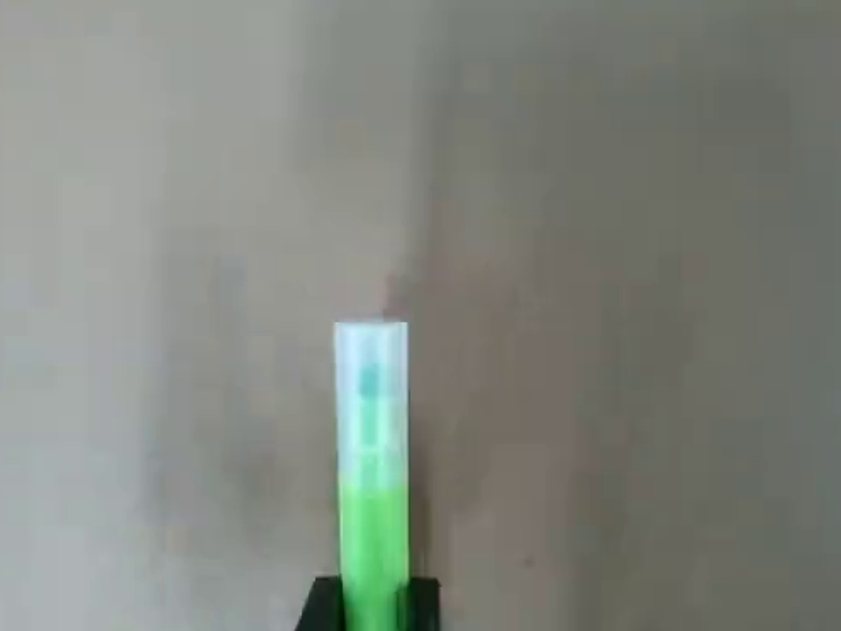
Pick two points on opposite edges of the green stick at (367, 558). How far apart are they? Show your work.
Real size ≈ 1.6 cm
Edges: (339, 559), (409, 558)
Size in the image = √((409 − 339)² + (559 − 558)²) = 70 px
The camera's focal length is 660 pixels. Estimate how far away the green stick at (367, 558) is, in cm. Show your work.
Depth = focal length × real size ÷ size in the image = 660 × 1.6 ÷ 70 = 15.1 cm
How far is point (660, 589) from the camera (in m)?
0.201
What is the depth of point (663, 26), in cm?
17.5
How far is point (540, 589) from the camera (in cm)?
20.1
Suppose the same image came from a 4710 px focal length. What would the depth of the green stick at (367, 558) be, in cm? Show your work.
Depth = focal length × real size ÷ size in the image = 4710 × 1.6 ÷ 70 = 107.7 cm
